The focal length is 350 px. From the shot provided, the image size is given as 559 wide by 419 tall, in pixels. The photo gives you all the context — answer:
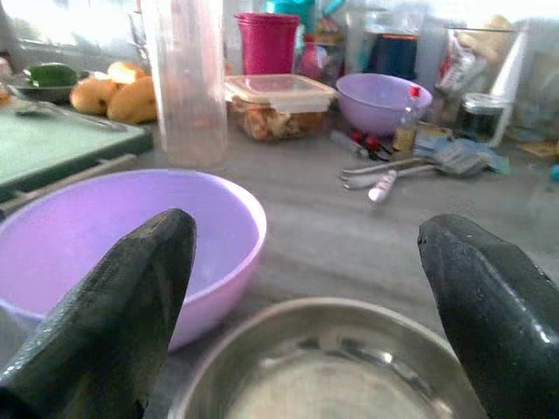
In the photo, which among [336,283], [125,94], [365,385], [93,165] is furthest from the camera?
[125,94]

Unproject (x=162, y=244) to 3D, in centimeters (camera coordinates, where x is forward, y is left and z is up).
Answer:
(7.5, 2.5, -0.8)

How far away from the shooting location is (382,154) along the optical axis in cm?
46.7

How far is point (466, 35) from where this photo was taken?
0.527 meters

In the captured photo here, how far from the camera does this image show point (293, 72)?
2.120 feet

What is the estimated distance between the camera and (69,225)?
217 mm

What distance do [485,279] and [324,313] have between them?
13.1 centimetres

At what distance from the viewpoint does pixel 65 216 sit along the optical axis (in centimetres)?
21.8

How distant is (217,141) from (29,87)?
40.7 centimetres

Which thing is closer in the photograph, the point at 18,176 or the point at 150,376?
the point at 150,376

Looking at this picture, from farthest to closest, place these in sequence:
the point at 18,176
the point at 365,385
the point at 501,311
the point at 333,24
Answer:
the point at 333,24
the point at 18,176
the point at 365,385
the point at 501,311

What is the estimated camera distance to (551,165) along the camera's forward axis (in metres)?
0.469

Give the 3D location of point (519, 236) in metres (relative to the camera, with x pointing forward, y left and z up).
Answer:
(0.318, -0.217, -0.029)

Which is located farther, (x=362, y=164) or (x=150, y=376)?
(x=362, y=164)

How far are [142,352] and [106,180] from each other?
0.202 m

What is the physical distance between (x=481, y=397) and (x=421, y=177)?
1.232ft

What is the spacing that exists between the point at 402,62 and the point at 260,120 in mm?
291

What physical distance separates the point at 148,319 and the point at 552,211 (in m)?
0.424

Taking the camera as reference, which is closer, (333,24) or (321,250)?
(321,250)

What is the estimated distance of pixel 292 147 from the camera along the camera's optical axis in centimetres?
48.4

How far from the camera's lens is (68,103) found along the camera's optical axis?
62.4 cm

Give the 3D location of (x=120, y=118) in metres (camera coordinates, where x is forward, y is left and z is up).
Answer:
(0.519, 0.235, 0.128)

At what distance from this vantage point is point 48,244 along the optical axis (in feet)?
0.656
